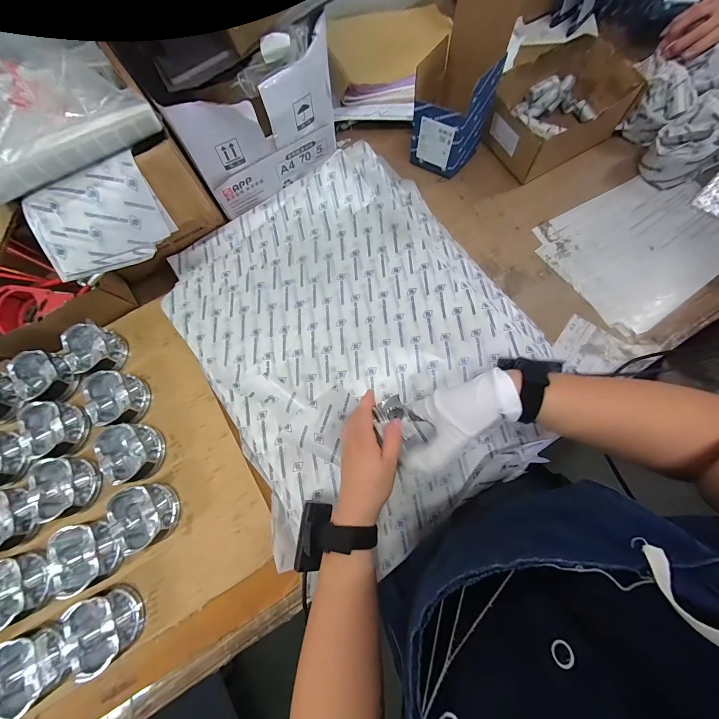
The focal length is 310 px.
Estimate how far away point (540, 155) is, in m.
0.527
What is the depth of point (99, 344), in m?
0.478
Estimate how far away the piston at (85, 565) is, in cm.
42.1
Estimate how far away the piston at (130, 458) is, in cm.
45.8
